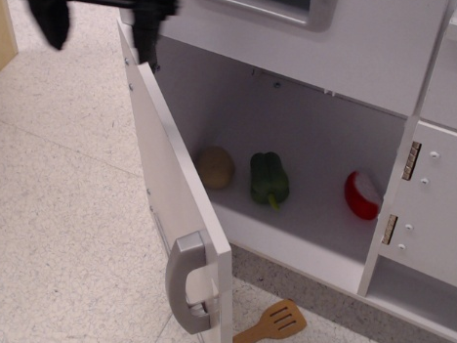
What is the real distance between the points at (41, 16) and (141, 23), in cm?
6.4
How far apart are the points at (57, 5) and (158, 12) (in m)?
0.07
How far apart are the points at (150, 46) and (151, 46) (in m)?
0.001
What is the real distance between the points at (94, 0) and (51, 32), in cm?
3.9
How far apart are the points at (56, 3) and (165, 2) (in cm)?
7.2
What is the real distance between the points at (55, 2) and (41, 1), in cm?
1.4
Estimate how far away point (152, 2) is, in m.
0.34
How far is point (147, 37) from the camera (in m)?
0.36
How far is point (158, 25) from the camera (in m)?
0.36
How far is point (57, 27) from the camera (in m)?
0.38
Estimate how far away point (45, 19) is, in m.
0.37
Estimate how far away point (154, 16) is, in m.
0.35
